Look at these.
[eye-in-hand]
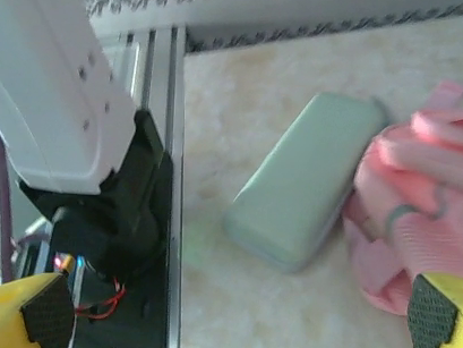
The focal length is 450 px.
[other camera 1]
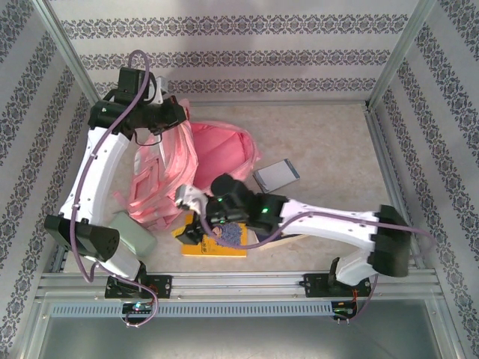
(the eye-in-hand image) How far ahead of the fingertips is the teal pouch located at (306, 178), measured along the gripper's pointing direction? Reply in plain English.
24 centimeters in the pointing direction.
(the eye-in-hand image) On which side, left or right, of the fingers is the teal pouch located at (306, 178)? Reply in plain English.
Right, as far as I can tell.
